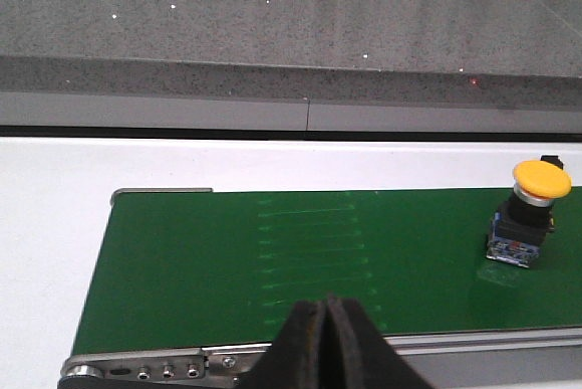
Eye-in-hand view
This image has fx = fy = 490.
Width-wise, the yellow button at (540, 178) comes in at 3.7 cm.
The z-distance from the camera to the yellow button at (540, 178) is 33.8 cm.
